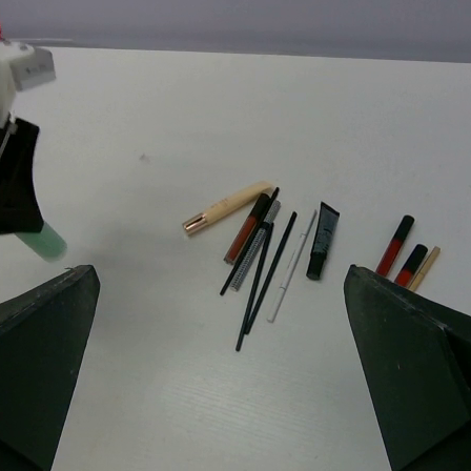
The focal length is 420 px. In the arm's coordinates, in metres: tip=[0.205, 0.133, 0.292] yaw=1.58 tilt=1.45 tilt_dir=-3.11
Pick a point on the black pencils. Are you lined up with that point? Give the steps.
Black pencils: at (268, 277)
Going straight down, the gripper lands at: (270, 411)
Error right in the picture ≈ 0.007 m
Error up in the picture ≈ 0.139 m
Picture right, in the arm's axes = (cos(yaw), sin(yaw)) = (cos(1.58), sin(1.58)) = (-0.009, 1.000)
Picture up, in the arm's axes = (-sin(yaw), cos(yaw)) = (-1.000, -0.009)
Move = error right * picture right + error up * picture up = 0.007 * (-0.009, 1.000) + 0.139 * (-1.000, -0.009) = (-0.139, 0.006) m
New position = tip + move = (0.205, 0.133) + (-0.139, 0.006) = (0.066, 0.139) m
Length of the move = sqrt((-0.139)^2 + 0.006^2) = 0.139 m
Lined up (within 0.02 m)? 0.139 >= 0.02, so no
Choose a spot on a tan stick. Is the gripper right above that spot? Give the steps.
Tan stick: at (227, 207)
Going straight down, the gripper lands at: (270, 411)
Error right in the picture ≈ -0.038 m
Error up in the picture ≈ 0.233 m
Picture right, in the arm's axes = (cos(yaw), sin(yaw)) = (cos(1.58), sin(1.58)) = (-0.009, 1.000)
Picture up, in the arm's axes = (-sin(yaw), cos(yaw)) = (-1.000, -0.009)
Move = error right * picture right + error up * picture up = -0.038 * (-0.009, 1.000) + 0.233 * (-1.000, -0.009) = (-0.233, -0.040) m
New position = tip + move = (0.205, 0.133) + (-0.233, -0.040) = (-0.028, 0.093) m
Length of the move = sqrt((-0.233)^2 + (-0.040)^2) = 0.236 m
Lined up (within 0.02 m)? 0.236 >= 0.02, so no
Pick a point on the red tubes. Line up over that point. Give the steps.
Red tubes: at (395, 245)
Going straight down, the gripper lands at: (270, 411)
Error right in the picture ≈ 0.150 m
Error up in the picture ≈ 0.165 m
Picture right, in the arm's axes = (cos(yaw), sin(yaw)) = (cos(1.58), sin(1.58)) = (-0.009, 1.000)
Picture up, in the arm's axes = (-sin(yaw), cos(yaw)) = (-1.000, -0.009)
Move = error right * picture right + error up * picture up = 0.150 * (-0.009, 1.000) + 0.165 * (-1.000, -0.009) = (-0.166, 0.149) m
New position = tip + move = (0.205, 0.133) + (-0.166, 0.149) = (0.039, 0.282) m
Length of the move = sqrt((-0.166)^2 + 0.149^2) = 0.223 m
Already lined up (within 0.02 m)? 0.223 >= 0.02, so no
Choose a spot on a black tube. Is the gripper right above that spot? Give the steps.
Black tube: at (323, 241)
Going straight down, the gripper lands at: (270, 411)
Error right in the picture ≈ 0.072 m
Error up in the picture ≈ 0.173 m
Picture right, in the arm's axes = (cos(yaw), sin(yaw)) = (cos(1.58), sin(1.58)) = (-0.009, 1.000)
Picture up, in the arm's axes = (-sin(yaw), cos(yaw)) = (-1.000, -0.009)
Move = error right * picture right + error up * picture up = 0.072 * (-0.009, 1.000) + 0.173 * (-1.000, -0.009) = (-0.174, 0.070) m
New position = tip + move = (0.205, 0.133) + (-0.174, 0.070) = (0.031, 0.203) m
Length of the move = sqrt((-0.174)^2 + 0.070^2) = 0.188 m
Lined up (within 0.02 m)? 0.188 >= 0.02, so no
